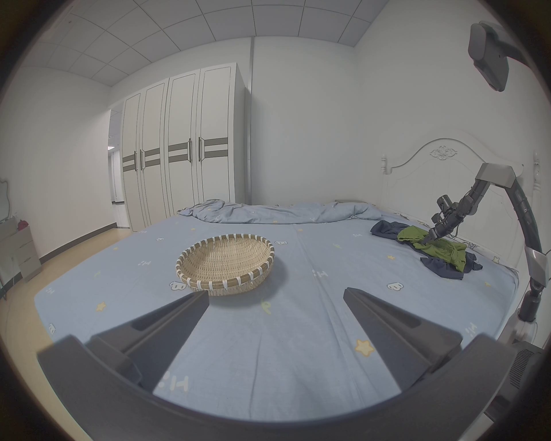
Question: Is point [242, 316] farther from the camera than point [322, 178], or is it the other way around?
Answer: point [322, 178]

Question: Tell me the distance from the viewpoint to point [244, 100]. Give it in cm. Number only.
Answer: 151.1

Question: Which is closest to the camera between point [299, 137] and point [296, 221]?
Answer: point [296, 221]

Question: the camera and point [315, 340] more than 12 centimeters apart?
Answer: yes

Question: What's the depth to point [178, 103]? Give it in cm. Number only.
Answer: 110.9

